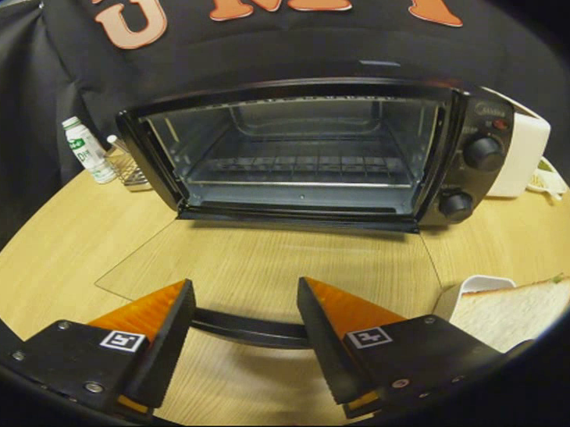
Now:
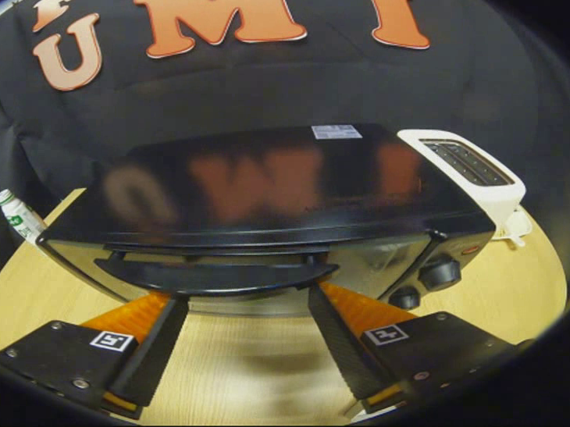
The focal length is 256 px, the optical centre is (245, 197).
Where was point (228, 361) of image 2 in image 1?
[269, 261]
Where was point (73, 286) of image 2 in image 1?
[126, 208]
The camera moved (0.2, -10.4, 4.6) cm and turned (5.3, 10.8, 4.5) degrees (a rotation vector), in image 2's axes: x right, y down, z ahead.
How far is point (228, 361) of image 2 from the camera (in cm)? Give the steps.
In image 1: (269, 261)
Lens distortion: too large to triangulate
Depth by eye ≈ 23.5 cm
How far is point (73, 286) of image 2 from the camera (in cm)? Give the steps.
In image 1: (126, 208)
Lens distortion: too large to triangulate
Depth by eye ≈ 37.5 cm
